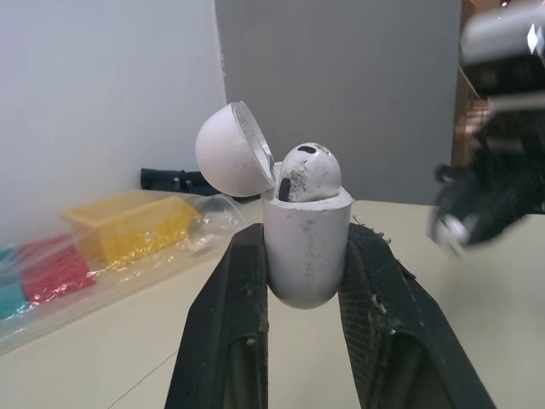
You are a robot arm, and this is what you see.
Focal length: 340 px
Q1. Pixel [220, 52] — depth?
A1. approximately 88.0 centimetres

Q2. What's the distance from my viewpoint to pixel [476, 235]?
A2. approximately 15.5 centimetres

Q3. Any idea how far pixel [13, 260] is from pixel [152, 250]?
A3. approximately 17.9 centimetres

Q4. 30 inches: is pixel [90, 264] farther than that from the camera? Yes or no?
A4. no

